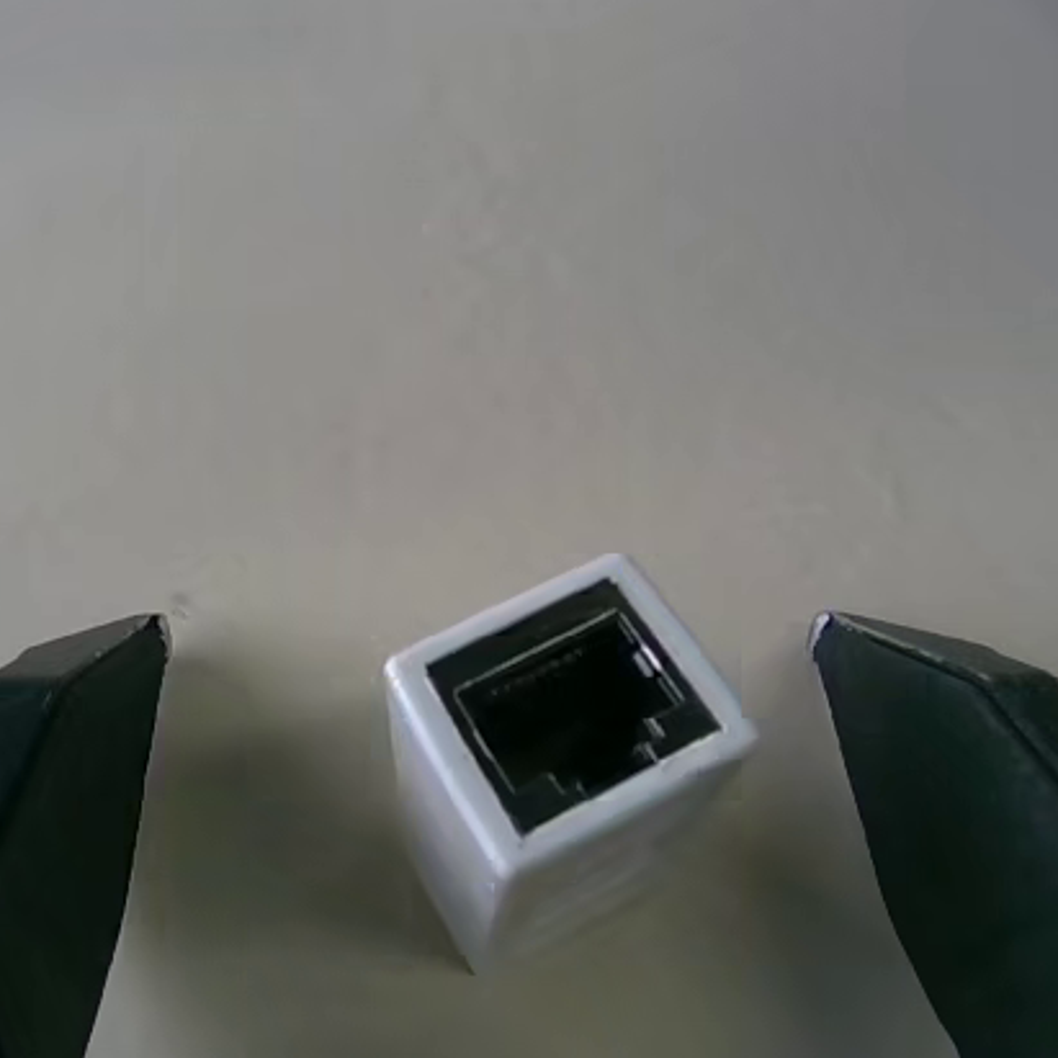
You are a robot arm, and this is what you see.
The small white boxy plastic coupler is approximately 2.9 cm in width.
